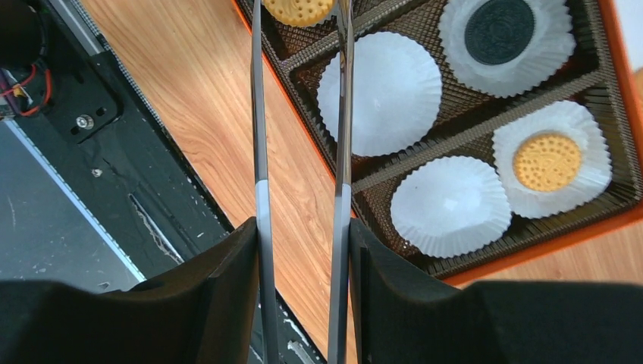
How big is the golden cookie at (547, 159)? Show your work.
Actual size ≈ 4.8 cm
Endpoints: (547, 133), (547, 191)
Size in pixels = 191 − 133 = 58 px
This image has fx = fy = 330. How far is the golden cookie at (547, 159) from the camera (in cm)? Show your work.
Depth = focal length × actual size / size in pixels = 330 × 4.8 / 58 = 27.3 cm
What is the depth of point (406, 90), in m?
0.257
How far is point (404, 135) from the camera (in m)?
0.266
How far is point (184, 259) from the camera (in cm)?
34.8
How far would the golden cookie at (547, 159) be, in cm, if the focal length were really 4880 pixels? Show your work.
Depth = focal length × actual size / size in pixels = 4880 × 4.8 / 58 = 403.9 cm
